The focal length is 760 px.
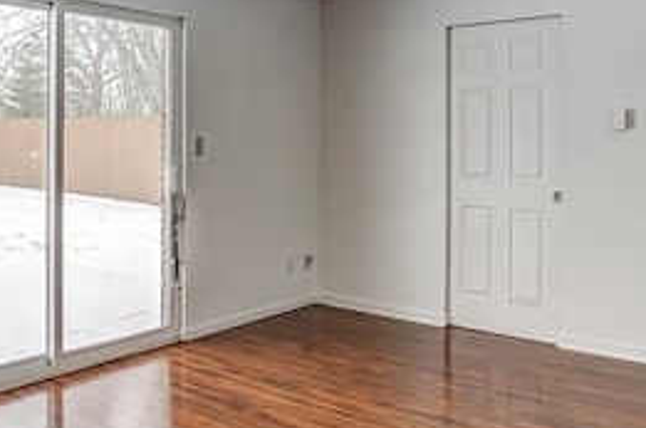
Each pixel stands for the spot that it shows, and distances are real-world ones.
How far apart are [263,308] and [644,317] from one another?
2495 mm

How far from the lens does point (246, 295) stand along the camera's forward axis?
5.62 meters

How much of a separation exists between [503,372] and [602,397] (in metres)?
0.56

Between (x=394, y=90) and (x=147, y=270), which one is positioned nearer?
(x=147, y=270)

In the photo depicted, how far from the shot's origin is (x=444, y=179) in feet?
18.8

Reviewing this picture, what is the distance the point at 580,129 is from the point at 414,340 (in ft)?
5.74

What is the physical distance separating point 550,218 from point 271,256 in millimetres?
1971

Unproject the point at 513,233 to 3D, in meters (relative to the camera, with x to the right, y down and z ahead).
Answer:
(1.28, 0.12, 5.56)

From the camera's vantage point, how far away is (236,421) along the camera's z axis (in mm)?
3700

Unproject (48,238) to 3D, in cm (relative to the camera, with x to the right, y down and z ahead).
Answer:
(-156, 14, 413)

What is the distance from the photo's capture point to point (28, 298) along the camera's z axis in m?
4.09

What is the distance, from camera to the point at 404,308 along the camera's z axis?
600 cm

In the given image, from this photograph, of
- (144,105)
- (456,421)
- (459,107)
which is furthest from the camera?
(459,107)

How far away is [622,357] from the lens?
16.8 feet

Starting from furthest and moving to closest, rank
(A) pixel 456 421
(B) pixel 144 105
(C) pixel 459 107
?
(C) pixel 459 107
(B) pixel 144 105
(A) pixel 456 421

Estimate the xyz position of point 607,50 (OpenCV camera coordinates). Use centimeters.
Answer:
(175, -105, 508)

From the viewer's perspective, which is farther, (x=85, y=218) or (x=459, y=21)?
(x=459, y=21)

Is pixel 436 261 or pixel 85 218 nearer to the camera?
pixel 85 218

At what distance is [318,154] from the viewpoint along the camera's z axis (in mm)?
6296

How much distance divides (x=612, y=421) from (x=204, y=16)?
11.0ft

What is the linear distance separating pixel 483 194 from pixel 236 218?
1.77 m

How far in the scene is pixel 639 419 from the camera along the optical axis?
404 cm

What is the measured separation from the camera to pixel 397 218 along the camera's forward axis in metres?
5.98
